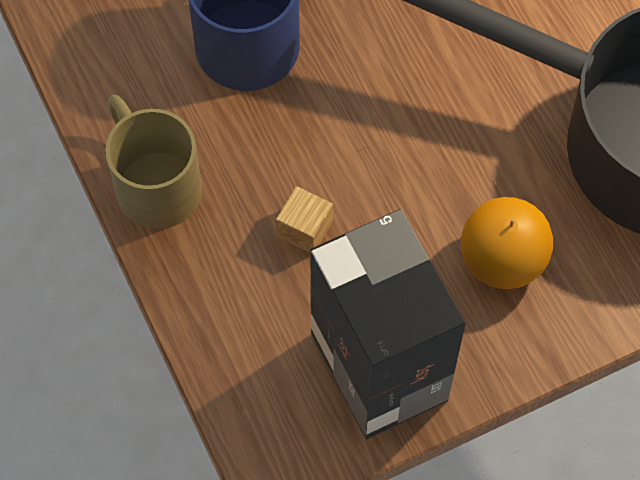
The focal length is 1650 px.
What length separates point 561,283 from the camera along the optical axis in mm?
1322

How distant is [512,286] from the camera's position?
4.224 feet

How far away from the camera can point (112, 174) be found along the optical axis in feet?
4.22

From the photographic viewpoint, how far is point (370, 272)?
114.2 cm

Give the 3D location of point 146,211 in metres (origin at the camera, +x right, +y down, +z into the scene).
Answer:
(-0.138, -0.023, 1.311)

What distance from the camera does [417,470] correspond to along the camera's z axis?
2144mm

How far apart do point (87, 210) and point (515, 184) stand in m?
1.05

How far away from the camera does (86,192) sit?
1.37 metres

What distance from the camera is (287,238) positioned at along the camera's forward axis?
4.362 feet

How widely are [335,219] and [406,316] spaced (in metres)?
0.23

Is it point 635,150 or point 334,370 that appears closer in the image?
point 334,370

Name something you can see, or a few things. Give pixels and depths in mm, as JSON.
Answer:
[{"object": "cube", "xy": [304, 219], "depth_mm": 1307}, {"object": "mug", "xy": [153, 161], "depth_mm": 1362}]

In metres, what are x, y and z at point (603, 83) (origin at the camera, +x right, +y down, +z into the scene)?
(0.240, -0.132, 1.392)

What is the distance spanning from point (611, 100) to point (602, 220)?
11.0 centimetres

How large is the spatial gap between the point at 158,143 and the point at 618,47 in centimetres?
38.6

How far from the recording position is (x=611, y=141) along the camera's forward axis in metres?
1.37

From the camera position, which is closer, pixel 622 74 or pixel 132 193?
pixel 132 193

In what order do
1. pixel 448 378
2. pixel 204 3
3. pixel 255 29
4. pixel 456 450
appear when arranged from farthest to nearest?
1. pixel 456 450
2. pixel 204 3
3. pixel 255 29
4. pixel 448 378
